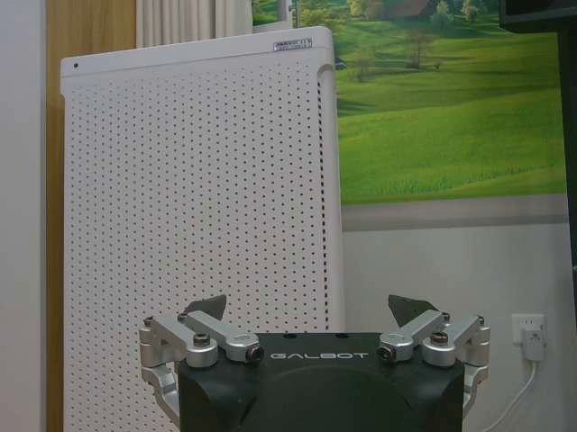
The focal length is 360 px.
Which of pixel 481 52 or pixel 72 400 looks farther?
pixel 481 52

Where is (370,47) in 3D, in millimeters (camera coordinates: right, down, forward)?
(258, -547, 1109)

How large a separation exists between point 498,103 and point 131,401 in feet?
3.92

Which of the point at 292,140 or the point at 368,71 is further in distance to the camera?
the point at 368,71

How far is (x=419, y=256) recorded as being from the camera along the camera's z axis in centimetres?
106.0

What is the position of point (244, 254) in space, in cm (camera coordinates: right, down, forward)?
(-7.8, 5.9, 63.0)

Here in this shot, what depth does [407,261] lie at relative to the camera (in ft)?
3.50

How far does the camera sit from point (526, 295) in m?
1.00

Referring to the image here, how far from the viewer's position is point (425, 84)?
107.3cm

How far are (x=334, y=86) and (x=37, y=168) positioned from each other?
63.7cm

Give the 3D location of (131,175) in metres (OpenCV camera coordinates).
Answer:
(-0.301, -0.086, 0.676)

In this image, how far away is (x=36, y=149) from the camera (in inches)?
29.46

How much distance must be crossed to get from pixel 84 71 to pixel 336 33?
761 millimetres

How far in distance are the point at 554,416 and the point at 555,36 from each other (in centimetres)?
106.9

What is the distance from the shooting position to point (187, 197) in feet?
2.15

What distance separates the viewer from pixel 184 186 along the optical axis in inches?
25.83

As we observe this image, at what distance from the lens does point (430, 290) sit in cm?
105.1

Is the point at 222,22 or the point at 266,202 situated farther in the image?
the point at 222,22

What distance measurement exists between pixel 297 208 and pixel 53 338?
23.54 inches

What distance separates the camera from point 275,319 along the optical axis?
0.62 meters

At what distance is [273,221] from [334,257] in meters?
0.12
